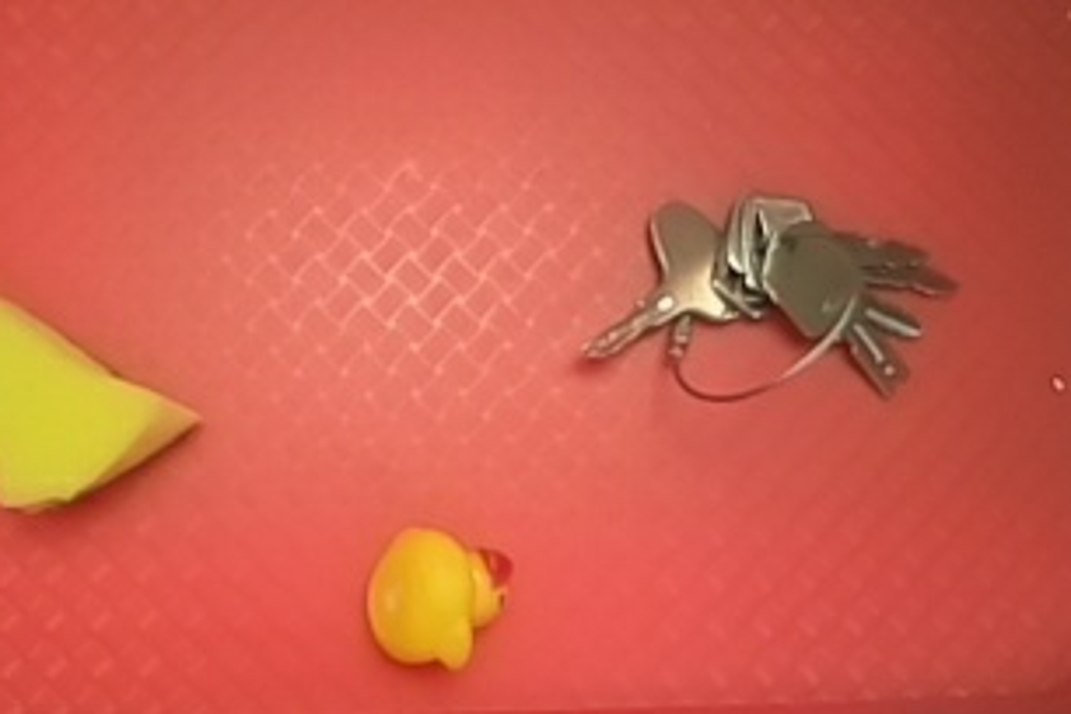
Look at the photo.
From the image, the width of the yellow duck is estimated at 28 mm.
